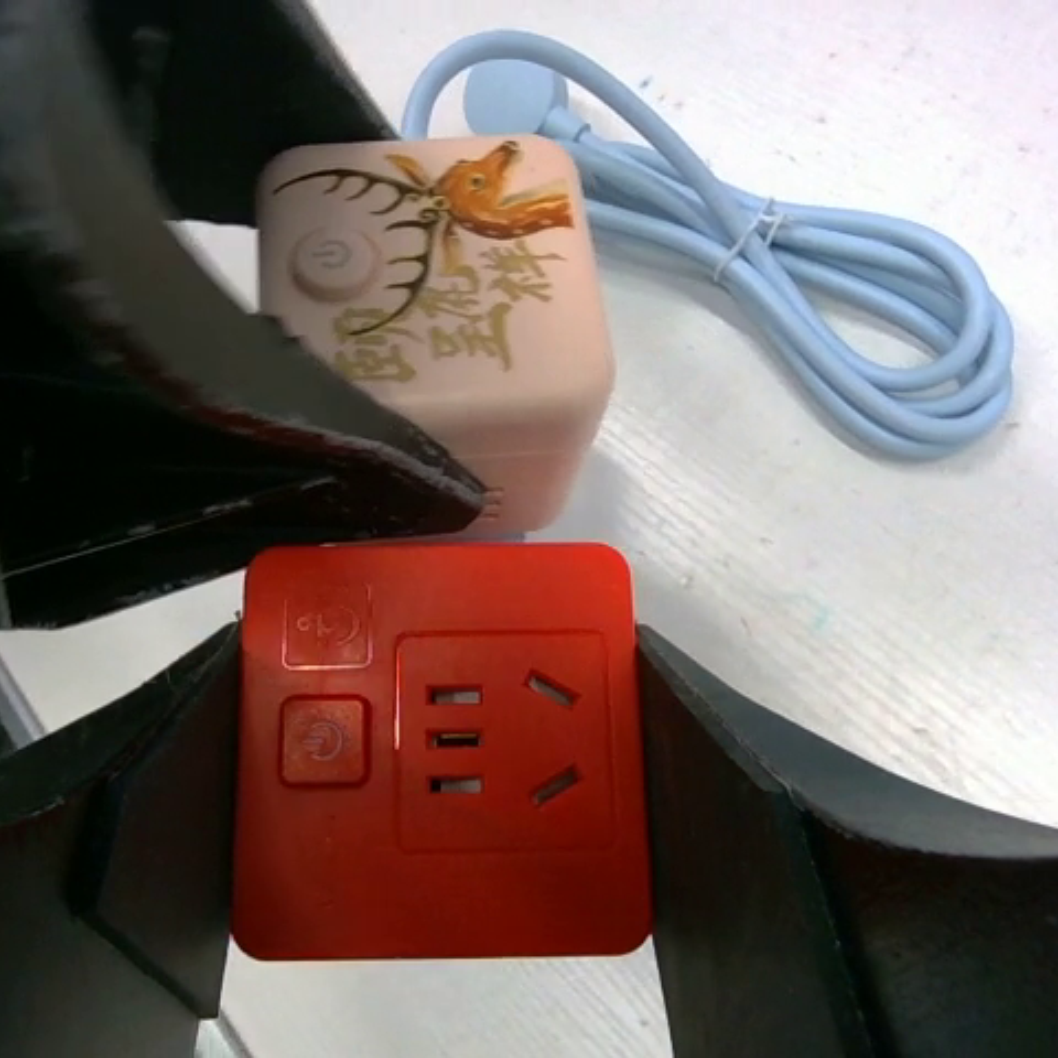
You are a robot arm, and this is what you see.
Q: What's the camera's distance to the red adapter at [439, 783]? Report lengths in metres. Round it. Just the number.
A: 0.12
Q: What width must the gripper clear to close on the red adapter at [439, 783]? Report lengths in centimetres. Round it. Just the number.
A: 6
